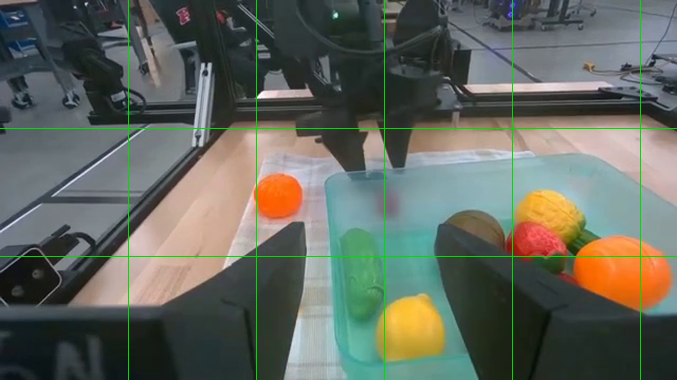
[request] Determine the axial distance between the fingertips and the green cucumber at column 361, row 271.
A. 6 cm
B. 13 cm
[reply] B
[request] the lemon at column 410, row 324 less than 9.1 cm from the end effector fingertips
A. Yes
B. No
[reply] B
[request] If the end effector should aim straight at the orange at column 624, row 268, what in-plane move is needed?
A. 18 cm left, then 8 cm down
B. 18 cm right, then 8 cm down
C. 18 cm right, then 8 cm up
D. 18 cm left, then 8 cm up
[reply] B
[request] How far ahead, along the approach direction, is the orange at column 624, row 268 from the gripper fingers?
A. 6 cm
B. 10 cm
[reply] B
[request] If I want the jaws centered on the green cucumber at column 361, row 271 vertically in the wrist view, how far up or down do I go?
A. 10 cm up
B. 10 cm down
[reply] B
